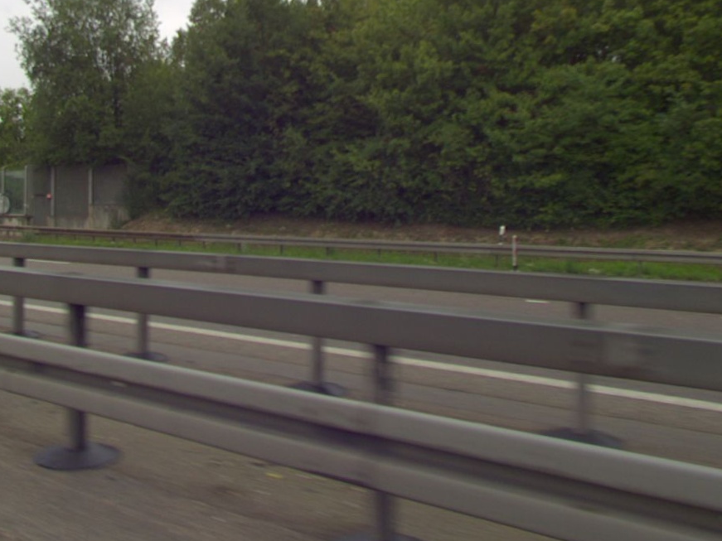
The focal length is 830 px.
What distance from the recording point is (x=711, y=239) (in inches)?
1111

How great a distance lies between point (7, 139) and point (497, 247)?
3082 cm

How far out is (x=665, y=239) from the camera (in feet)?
93.9

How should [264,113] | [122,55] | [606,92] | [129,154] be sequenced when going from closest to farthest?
[606,92], [264,113], [129,154], [122,55]

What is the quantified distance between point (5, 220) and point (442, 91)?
77.3ft

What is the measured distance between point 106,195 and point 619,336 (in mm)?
34389

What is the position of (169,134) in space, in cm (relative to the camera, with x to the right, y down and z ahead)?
(-867, -597, 3647)

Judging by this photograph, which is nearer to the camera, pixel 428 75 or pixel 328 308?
pixel 328 308

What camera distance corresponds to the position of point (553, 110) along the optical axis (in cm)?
2913

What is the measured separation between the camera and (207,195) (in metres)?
36.7

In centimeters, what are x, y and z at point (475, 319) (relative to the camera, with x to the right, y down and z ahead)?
(156, 65, 1221)

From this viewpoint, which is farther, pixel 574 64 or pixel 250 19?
pixel 250 19

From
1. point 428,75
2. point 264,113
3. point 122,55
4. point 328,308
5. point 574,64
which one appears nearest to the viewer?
point 328,308

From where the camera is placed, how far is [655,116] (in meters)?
29.9

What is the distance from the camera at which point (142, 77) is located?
129ft

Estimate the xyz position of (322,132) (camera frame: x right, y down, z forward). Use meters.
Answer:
(-1.60, -5.48, 33.74)

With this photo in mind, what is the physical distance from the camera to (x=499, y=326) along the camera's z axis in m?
11.5

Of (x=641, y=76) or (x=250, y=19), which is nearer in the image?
(x=641, y=76)

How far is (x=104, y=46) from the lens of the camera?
40.0 metres

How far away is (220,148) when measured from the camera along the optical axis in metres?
35.2

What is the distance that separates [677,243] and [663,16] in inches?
305

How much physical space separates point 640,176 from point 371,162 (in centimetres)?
971

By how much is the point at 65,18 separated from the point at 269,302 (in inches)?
1296
